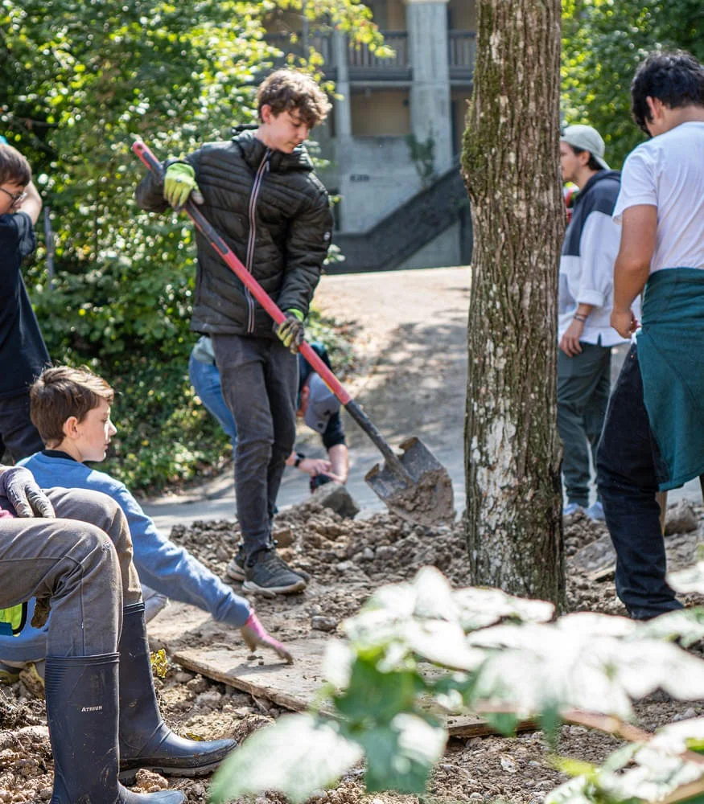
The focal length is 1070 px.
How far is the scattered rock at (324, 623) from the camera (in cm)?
405.9
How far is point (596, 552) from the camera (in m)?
4.742
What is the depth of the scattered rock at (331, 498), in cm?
631.6
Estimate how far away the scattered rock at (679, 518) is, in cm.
508.6
